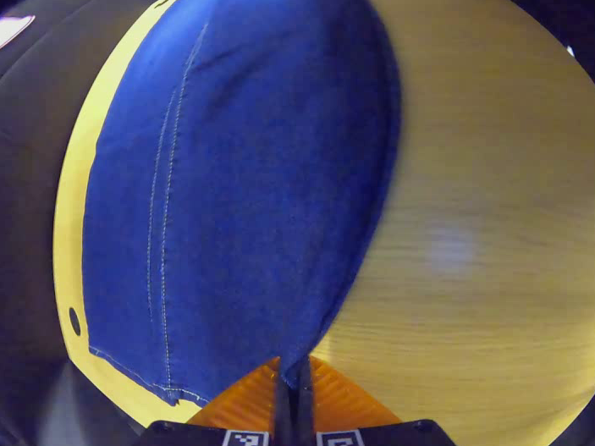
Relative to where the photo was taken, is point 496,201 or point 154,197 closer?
point 496,201

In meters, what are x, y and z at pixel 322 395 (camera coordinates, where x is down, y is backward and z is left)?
(0.079, -0.088, -0.010)

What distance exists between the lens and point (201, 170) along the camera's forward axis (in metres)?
0.179

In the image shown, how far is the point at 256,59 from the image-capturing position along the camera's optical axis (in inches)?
6.81

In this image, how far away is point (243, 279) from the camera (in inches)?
6.28

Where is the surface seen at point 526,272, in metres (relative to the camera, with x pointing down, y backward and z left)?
(0.024, -0.094, -0.111)

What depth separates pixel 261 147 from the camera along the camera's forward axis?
162mm

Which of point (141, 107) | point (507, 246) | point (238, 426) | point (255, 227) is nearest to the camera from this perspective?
point (238, 426)

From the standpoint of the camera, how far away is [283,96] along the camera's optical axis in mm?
159

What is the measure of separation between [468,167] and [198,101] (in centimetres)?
19.8

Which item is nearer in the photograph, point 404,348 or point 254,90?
point 404,348

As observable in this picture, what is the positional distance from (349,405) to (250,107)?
19.8 cm

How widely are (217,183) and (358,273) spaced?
0.111 metres

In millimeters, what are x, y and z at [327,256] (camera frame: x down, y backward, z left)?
(19, -139, -16)

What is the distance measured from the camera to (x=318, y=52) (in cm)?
15.1

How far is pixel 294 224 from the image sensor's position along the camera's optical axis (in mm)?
149

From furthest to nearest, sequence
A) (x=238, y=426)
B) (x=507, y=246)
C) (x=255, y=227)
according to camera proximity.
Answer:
(x=255, y=227)
(x=507, y=246)
(x=238, y=426)

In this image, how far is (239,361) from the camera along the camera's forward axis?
15.5 centimetres

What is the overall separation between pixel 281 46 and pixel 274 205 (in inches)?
5.60

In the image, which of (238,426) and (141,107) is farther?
(141,107)

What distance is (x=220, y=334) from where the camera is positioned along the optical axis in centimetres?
16.2

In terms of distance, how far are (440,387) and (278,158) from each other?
0.574 feet

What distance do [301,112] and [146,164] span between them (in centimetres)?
14.9
